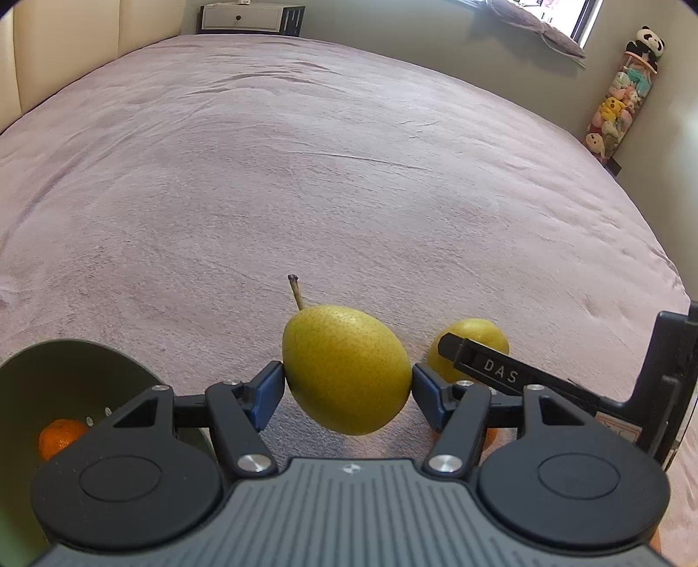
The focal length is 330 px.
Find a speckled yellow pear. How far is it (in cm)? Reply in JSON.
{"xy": [344, 371], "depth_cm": 12.7}
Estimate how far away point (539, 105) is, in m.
1.63
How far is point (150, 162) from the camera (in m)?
0.36
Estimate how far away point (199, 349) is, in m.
0.23
